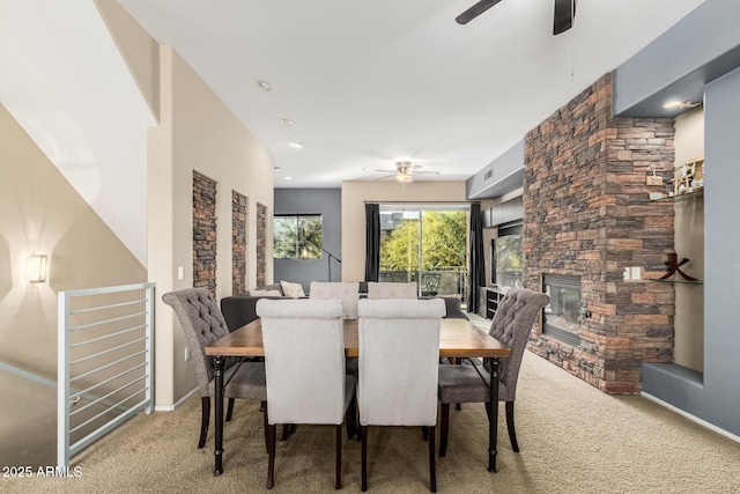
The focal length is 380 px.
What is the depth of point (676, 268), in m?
3.248
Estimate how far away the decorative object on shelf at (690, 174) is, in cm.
314.5
